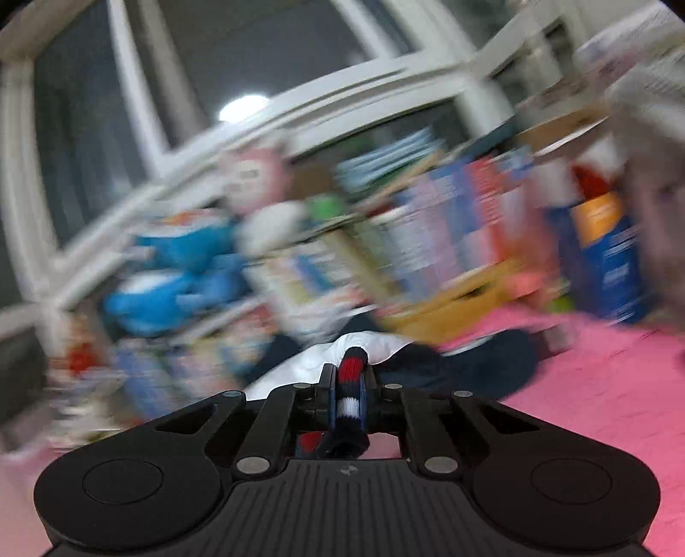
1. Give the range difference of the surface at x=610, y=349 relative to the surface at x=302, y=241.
around -320 millimeters
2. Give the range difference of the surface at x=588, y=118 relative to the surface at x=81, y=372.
around -268 millimeters
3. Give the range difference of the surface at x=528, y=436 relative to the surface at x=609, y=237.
around -217 millimeters
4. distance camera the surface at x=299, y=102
around 639 millimeters
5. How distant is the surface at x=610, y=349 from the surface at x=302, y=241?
around 520 millimeters
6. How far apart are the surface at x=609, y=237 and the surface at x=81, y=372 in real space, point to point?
around 984 millimeters
